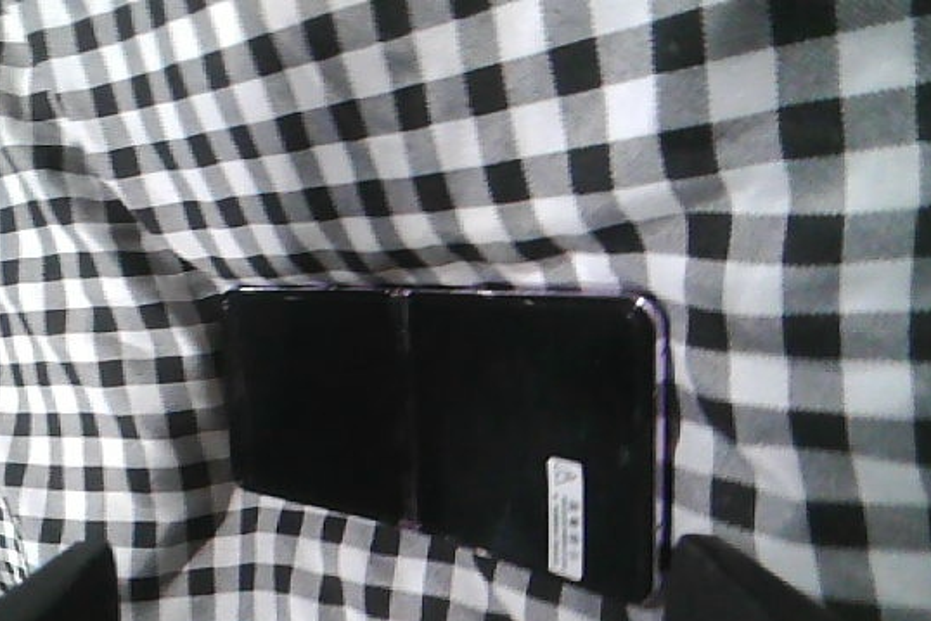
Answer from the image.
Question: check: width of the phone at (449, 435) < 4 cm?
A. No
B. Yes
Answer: A.

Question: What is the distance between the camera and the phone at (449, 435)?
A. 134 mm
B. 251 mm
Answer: B.

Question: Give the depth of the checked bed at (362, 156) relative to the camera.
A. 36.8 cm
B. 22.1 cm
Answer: B.

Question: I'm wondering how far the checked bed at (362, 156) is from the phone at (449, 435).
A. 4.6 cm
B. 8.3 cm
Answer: B.

